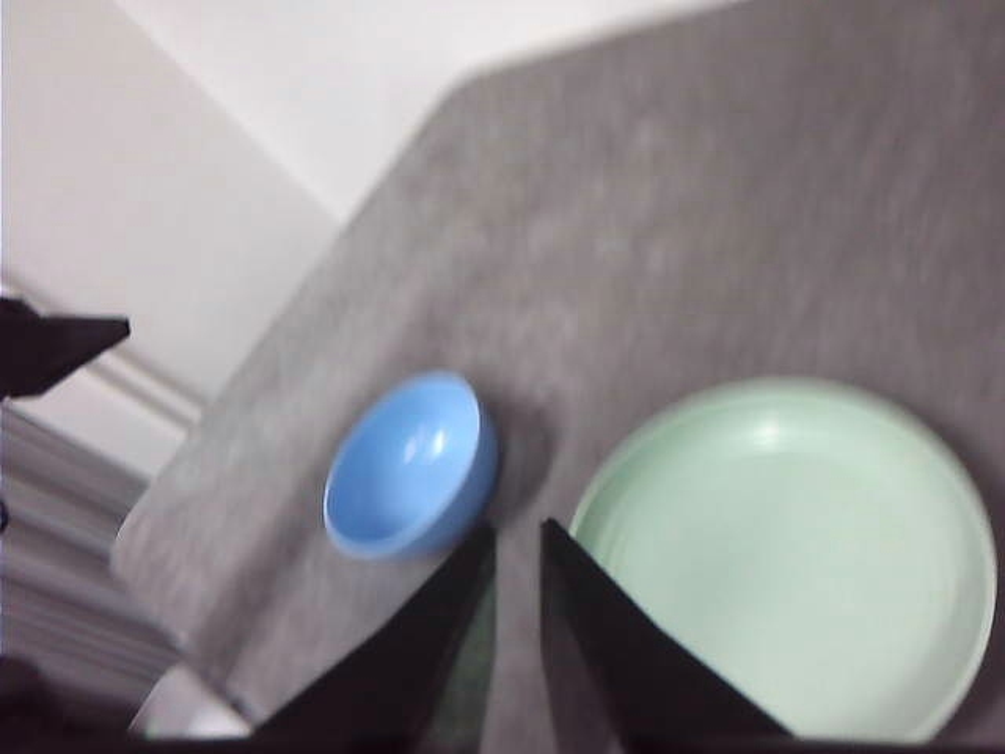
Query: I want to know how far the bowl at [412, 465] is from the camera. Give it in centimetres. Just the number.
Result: 53.7
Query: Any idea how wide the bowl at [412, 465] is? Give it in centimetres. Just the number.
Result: 13.2
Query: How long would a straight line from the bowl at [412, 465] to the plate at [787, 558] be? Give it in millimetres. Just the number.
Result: 286
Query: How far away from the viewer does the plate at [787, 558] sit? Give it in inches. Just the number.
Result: 13.5
